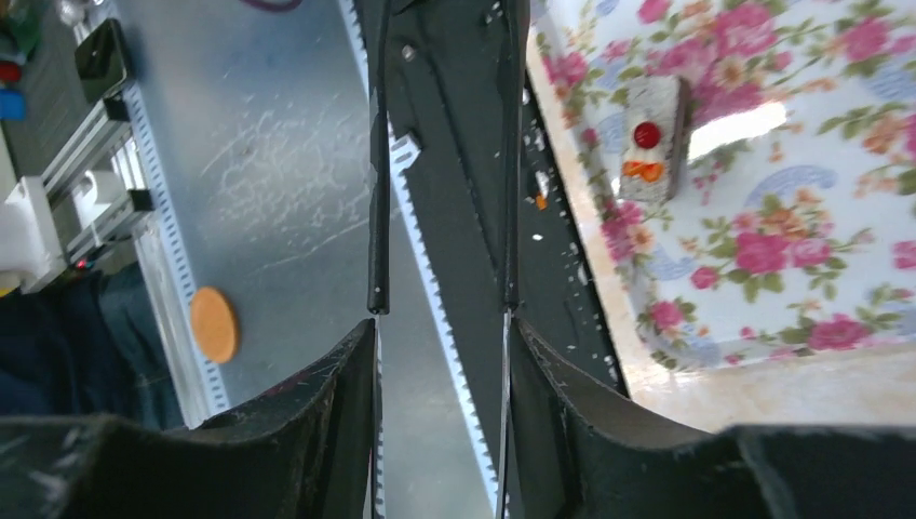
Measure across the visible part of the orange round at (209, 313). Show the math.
Real size ≈ 9.1 cm
Edge pixels: (201, 287), (226, 361)
Size in the image = √((226 - 201)² + (361 - 287)²) = 78 px
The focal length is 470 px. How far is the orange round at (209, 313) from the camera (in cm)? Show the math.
Depth = focal length × real size / size in the image = 470 × 9.1 / 78 = 54.8 cm
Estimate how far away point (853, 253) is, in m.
0.227
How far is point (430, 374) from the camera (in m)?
0.383
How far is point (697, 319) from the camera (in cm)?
27.1
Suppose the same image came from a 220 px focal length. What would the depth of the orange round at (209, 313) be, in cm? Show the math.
Depth = focal length × real size / size in the image = 220 × 9.1 / 78 = 25.7 cm
